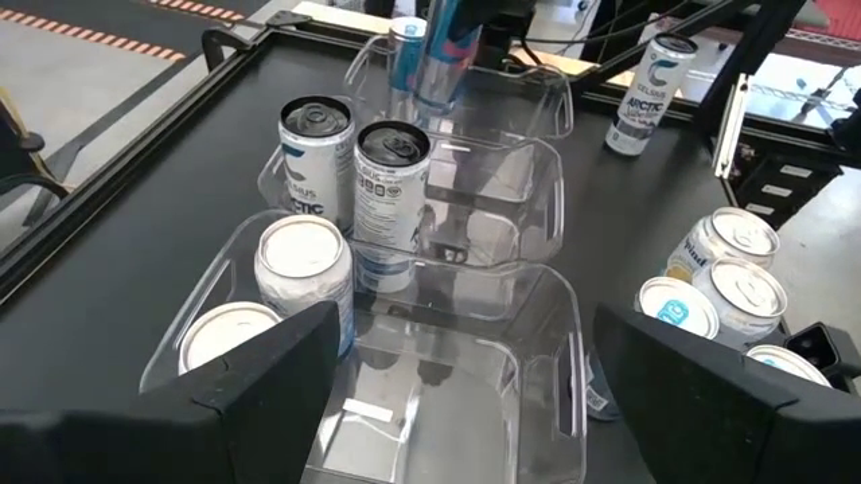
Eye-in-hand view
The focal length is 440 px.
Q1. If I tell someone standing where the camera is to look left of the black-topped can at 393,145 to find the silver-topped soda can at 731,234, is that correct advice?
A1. no

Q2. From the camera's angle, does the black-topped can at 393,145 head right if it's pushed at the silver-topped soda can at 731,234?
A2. yes

